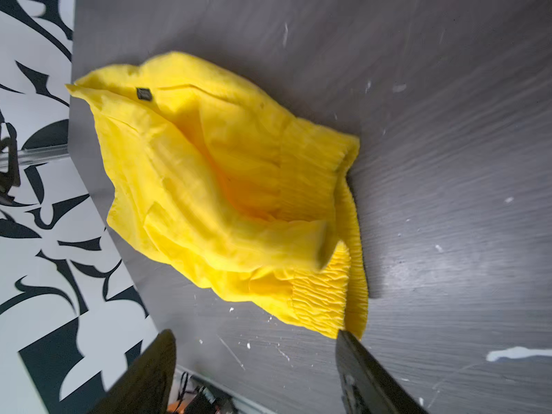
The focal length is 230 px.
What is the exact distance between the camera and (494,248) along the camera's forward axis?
14.2 cm

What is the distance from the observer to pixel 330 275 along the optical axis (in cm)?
18.0

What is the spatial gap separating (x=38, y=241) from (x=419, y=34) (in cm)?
92.4

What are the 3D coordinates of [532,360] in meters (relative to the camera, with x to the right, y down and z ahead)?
(0.151, 0.085, 0.150)

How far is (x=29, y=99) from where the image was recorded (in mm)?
498

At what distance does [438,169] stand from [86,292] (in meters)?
0.891

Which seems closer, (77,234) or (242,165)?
(242,165)

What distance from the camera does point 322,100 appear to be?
17.0 cm

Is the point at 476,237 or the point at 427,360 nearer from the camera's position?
the point at 476,237

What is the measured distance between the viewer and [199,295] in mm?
419

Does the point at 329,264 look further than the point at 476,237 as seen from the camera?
Yes

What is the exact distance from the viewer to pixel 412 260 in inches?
6.73

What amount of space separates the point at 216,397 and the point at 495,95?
665 mm

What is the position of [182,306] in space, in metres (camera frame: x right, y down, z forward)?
(-0.205, 0.203, 0.491)

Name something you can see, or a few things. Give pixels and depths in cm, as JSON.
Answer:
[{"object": "gathered waistband", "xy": [327, 297], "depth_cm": 18.3}]

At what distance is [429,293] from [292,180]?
0.123 meters

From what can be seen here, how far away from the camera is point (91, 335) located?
0.645 metres

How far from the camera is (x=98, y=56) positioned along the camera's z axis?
35.6 centimetres
